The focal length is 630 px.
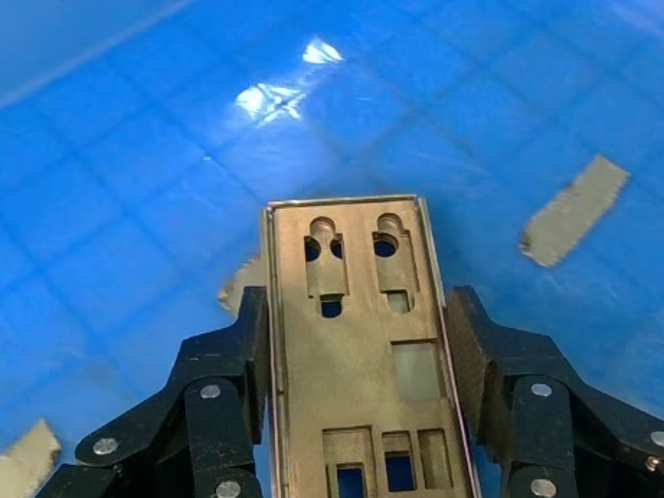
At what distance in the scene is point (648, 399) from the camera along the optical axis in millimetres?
164

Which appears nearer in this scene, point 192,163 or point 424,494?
point 424,494

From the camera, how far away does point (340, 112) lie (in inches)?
8.54

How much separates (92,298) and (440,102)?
0.13m

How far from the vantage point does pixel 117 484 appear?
0.10 meters

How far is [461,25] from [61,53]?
145 millimetres

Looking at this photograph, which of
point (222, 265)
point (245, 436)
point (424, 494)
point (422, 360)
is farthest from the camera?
point (222, 265)

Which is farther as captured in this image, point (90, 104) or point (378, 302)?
point (90, 104)

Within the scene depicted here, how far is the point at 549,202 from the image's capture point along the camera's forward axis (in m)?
0.20

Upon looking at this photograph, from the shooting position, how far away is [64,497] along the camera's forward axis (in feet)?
0.29

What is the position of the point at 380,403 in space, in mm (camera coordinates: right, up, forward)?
(12, -39, 155)

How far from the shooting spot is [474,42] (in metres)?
0.23

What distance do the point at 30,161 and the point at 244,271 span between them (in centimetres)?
8.3

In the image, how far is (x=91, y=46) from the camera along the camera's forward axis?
0.749ft

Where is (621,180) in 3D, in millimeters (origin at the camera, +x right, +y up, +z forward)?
(91, 21, 202)

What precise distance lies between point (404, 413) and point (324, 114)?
109 millimetres

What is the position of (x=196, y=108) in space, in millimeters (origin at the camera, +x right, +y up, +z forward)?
(-47, 48, 217)

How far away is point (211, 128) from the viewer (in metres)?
0.21

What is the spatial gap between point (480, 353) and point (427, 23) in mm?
151

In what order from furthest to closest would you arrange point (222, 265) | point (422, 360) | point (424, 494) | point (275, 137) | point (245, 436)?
point (275, 137), point (222, 265), point (422, 360), point (424, 494), point (245, 436)

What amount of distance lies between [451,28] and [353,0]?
0.04 meters

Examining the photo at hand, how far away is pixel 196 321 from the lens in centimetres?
17.5

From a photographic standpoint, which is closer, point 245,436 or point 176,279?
point 245,436
